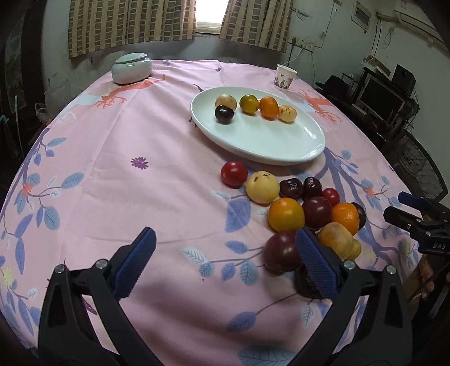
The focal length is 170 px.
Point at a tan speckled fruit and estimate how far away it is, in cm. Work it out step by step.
Location: (263, 186)
Opposite edges: (251, 199), (274, 176)
Span in the image = √((274 - 251)² + (199 - 176)²) = 33 px
Physical span ≈ 3.6 cm
Distance from the camera = focal length · physical span / span in the image = 170 · 3.6 / 33 = 18.5 cm
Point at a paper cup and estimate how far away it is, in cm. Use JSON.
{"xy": [285, 77], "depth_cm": 47.6}
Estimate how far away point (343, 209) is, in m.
0.169
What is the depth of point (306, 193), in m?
0.203
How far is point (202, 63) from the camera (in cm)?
58.4
